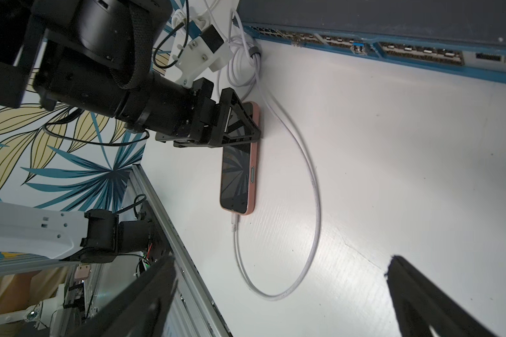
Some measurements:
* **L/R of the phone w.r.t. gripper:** left
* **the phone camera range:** 318 mm
